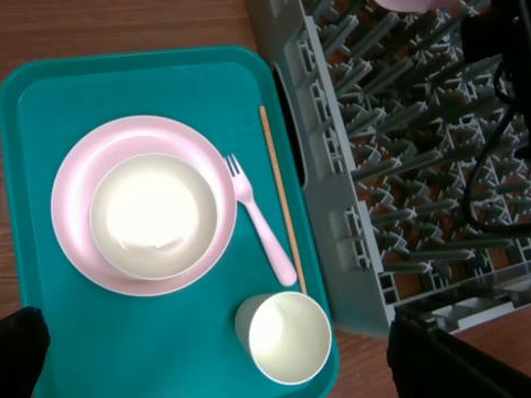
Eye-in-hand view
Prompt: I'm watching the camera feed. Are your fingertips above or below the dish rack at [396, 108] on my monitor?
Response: below

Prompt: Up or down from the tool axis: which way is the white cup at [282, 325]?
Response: down

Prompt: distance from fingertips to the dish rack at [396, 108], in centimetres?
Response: 44.6 centimetres

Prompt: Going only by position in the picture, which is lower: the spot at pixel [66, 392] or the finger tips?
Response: the spot at pixel [66, 392]

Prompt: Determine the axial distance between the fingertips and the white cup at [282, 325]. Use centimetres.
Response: 20.3 centimetres

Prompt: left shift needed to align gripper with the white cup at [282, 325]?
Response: no

